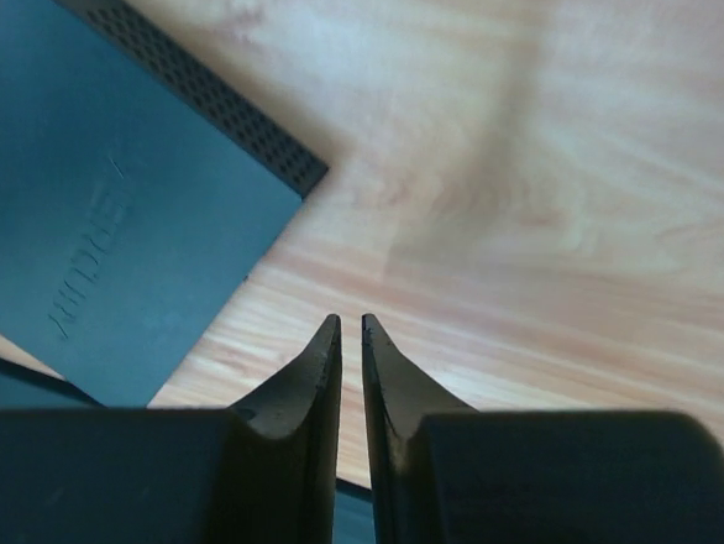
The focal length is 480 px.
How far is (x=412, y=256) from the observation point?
0.544ft

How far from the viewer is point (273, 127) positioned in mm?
143

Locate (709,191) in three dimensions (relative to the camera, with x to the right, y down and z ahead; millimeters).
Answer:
(96, -22, 131)

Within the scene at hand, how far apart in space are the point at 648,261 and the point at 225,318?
15.9 centimetres

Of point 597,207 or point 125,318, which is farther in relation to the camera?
point 125,318

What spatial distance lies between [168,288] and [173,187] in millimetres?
41

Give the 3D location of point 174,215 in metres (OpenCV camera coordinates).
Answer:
(-0.059, -0.018, 0.149)

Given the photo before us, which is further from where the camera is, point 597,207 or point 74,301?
point 74,301

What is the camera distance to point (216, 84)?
0.142 metres

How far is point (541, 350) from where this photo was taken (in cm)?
17.4

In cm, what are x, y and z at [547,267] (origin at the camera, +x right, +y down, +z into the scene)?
(6.0, -0.1, 15.5)

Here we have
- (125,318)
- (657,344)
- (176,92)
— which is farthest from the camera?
(125,318)

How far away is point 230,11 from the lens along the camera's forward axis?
0.135 metres

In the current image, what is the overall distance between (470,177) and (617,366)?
0.088 metres

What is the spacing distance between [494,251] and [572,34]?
66 millimetres

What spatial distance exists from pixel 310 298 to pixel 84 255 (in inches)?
3.28

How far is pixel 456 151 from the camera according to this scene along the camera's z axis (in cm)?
14.2

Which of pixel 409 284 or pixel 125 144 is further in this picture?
pixel 409 284

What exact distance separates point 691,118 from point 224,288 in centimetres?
14.4

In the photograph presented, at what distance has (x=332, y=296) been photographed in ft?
0.604

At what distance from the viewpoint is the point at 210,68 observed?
0.479 feet

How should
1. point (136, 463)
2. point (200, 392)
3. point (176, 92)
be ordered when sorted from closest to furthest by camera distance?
point (136, 463) → point (176, 92) → point (200, 392)

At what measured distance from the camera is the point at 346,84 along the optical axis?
0.456 ft
